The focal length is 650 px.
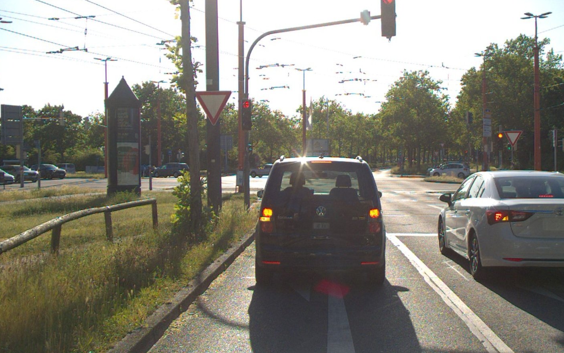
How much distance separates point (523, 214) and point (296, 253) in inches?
114

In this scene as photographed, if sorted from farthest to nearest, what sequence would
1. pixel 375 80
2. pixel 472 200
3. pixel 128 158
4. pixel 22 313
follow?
pixel 375 80 → pixel 128 158 → pixel 472 200 → pixel 22 313

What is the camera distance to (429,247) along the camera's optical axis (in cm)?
1215

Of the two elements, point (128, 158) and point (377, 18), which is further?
point (128, 158)

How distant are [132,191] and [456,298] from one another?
971 inches

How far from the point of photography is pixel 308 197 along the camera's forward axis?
9.77 metres

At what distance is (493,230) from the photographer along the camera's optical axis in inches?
326

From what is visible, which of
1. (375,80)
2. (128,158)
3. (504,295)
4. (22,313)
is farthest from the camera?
(375,80)

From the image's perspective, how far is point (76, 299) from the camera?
6.39 meters

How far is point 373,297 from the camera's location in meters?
7.69

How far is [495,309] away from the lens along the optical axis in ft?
22.5

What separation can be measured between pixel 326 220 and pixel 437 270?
2.39 metres

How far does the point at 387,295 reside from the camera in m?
7.76

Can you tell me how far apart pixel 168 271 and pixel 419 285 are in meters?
3.25

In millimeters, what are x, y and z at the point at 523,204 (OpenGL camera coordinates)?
(3057, -341, -8004)

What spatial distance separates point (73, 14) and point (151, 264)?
15.3m

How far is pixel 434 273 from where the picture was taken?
9.19 m

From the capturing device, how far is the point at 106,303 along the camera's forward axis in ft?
21.3

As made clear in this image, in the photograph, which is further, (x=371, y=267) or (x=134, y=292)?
(x=371, y=267)

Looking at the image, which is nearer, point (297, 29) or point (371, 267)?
point (371, 267)

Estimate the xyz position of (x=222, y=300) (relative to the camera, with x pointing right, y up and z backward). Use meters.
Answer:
(-0.68, -1.35, -7.47)

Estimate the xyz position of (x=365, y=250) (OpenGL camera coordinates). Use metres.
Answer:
(1.03, -0.87, -7.98)

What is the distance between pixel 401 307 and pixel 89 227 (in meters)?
10.4
